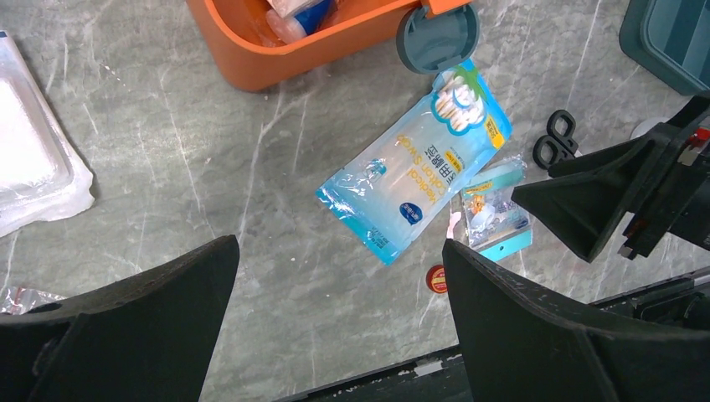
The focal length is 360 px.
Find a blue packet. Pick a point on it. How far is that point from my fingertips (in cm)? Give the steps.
Where the fingertips would meet: pixel (339, 245), depth ~ 14.9 cm
Blue packet: pixel (385, 194), depth ~ 30.0 cm
Ahead = object depth - fingertip depth = 30.0 - 14.9 = 15.1 cm
Right of the fingertips ~ 3.2 cm
Down from the fingertips ~ -2.5 cm
Total distance = sqrt(ahead**2 + right**2 + down**2) = sqrt(15.1**2 + 3.2**2 + (-2.5)**2) = 15.6 cm
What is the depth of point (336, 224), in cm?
29.9
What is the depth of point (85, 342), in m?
0.065
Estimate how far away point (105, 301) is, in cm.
7.9
